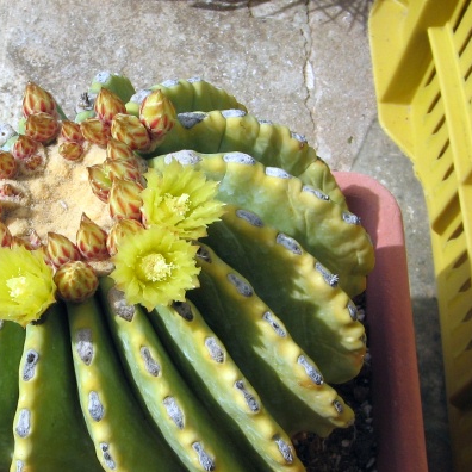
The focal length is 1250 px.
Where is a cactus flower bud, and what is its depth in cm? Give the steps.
Location: (157, 115)
Edges: (156, 89), (160, 138)
Size in the image = √((160 - 156)² + (138 - 89)²) = 49 px
Physical size ≈ 2.2 cm
Distance = focal length · physical size / size in the image = 1250 · 2.2 / 49 = 56.1 cm
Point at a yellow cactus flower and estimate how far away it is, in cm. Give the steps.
Location: (155, 267)
Edges: (115, 266), (199, 269)
Size in the image = √((199 - 115)² + (269 - 266)²) = 84 px
Physical size ≈ 3.5 cm
Distance = focal length · physical size / size in the image = 1250 · 3.5 / 84 = 52.1 cm
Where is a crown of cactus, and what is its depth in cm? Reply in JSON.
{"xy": [125, 310], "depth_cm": 53.7}
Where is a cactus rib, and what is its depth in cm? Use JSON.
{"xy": [180, 411], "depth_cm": 52.7}
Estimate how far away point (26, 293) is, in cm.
51.9
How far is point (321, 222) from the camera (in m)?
0.589
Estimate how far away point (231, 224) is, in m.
0.557
